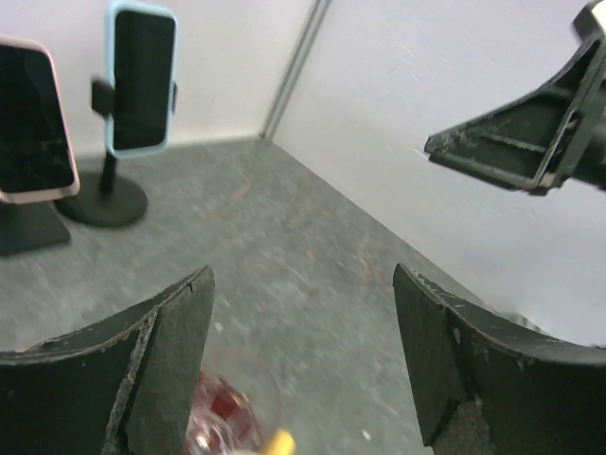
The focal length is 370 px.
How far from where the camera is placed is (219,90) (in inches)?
29.78

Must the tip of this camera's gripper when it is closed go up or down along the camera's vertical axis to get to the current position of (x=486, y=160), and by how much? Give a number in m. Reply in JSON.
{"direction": "up", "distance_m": 0.068}

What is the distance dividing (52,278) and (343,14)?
747 mm

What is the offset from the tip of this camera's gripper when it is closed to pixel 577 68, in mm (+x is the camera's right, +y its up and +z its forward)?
(176, 123, 89)

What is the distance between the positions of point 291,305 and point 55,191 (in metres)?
0.31

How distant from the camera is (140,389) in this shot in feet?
0.27

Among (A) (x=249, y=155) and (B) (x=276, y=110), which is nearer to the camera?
(A) (x=249, y=155)

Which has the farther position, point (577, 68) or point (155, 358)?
point (577, 68)

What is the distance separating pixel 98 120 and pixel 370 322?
530mm

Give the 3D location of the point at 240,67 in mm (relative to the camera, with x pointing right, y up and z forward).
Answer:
(-139, 332, 762)

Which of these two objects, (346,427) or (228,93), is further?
(228,93)

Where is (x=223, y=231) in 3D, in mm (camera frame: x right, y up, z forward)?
(-130, -5, 573)

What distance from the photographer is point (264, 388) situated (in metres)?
0.40

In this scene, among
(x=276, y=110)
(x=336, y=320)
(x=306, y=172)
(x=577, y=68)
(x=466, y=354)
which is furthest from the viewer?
(x=276, y=110)

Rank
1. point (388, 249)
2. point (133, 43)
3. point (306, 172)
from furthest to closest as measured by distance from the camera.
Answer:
1. point (306, 172)
2. point (388, 249)
3. point (133, 43)

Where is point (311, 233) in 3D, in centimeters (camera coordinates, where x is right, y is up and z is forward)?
(0.5, -0.9, 67.5)

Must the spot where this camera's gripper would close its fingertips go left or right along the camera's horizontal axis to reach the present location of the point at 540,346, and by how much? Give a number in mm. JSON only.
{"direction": "right", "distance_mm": 46}

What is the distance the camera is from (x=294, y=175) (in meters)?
0.83

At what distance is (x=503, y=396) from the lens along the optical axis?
0.07m

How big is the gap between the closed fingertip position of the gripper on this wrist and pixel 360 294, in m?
0.47

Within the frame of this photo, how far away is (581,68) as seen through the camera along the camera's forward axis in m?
0.24

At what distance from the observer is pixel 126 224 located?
487 millimetres

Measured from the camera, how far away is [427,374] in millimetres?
109

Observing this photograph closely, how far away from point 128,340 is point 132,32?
1.214ft

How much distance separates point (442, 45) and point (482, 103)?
0.452 ft

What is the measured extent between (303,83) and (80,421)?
91.6 cm

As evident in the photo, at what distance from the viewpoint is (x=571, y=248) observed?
69.7 cm
